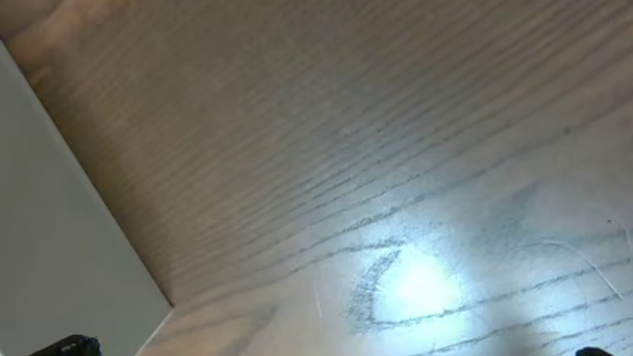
Query: Tell me the distance from the camera to the spot at pixel (294, 226). [cm]
Result: about 27.6 centimeters
Query: what depth is the spot at pixel (613, 5) at
[cm]
Result: about 20.8 centimeters
Query: How far from the spot at pixel (294, 226) is the spot at pixel (590, 155) in cm?
Result: about 15.4 centimeters
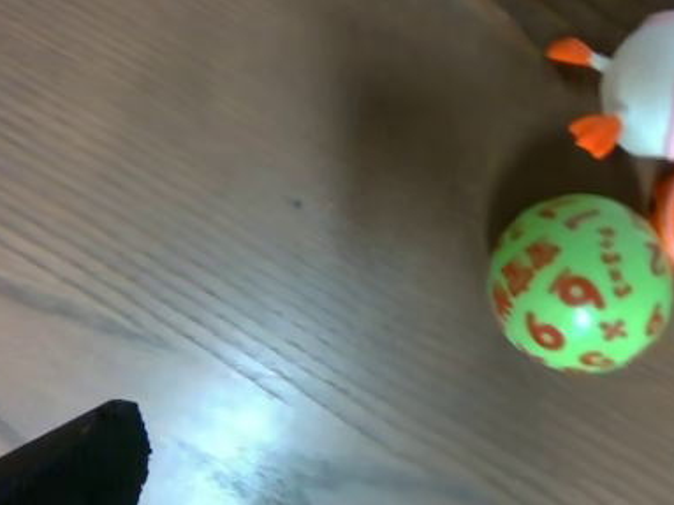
Query: Tell me the distance from the camera to the spot at pixel (189, 220). [cm]
Result: about 24.9 centimeters
Query: what depth is the spot at pixel (169, 139) at
[cm]
Result: about 24.7 centimeters
Query: How far from the spot at pixel (454, 442) is the spot at pixel (80, 428) in cm?
Result: about 19.3 centimeters
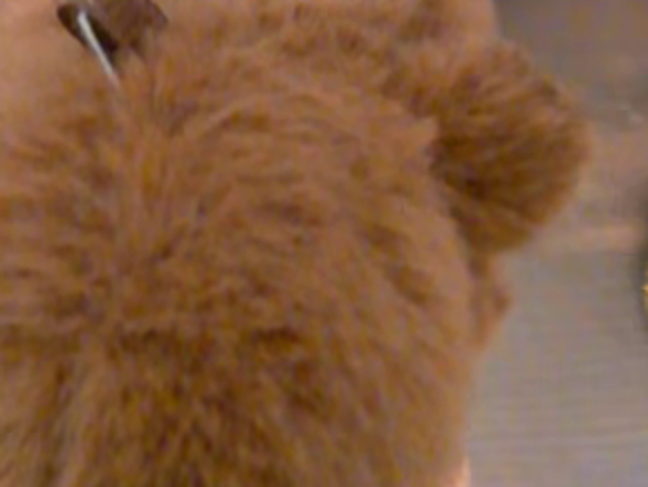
Query: Tell me the distance from the camera to the spot at pixel (214, 393). [cm]
Result: about 6.0 centimeters
Query: what depth is the spot at pixel (355, 200) at
[cm]
Result: about 6.9 centimeters
Query: How far from the spot at pixel (355, 200) is the spot at pixel (521, 138) in cm?
Result: about 2.1 centimeters
